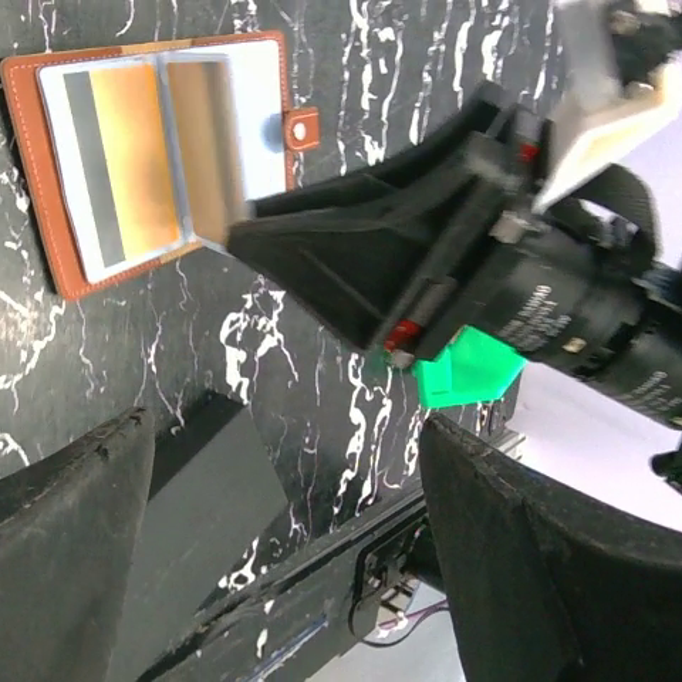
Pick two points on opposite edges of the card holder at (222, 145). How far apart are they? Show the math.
Real size ≈ 10.1 cm
Edge pixels: (145, 44), (196, 248)
Size in the image = sqrt((196 - 145)^2 + (248 - 44)^2) = 210 px
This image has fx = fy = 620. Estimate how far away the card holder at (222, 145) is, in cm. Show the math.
Depth = focal length * real size / size in the image = 620 * 10.1 / 210 = 29.8 cm
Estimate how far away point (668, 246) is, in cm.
70.0
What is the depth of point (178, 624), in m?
0.374
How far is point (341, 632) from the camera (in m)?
0.604
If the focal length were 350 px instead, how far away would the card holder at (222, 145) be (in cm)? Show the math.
Depth = focal length * real size / size in the image = 350 * 10.1 / 210 = 16.8 cm
